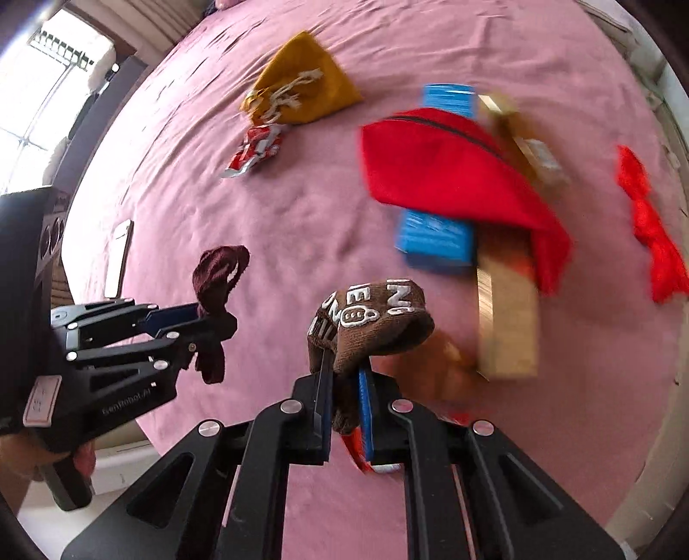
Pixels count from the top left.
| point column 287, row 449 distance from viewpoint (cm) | 6 |
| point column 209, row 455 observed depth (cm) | 5 |
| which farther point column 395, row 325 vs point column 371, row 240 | point column 371, row 240 |
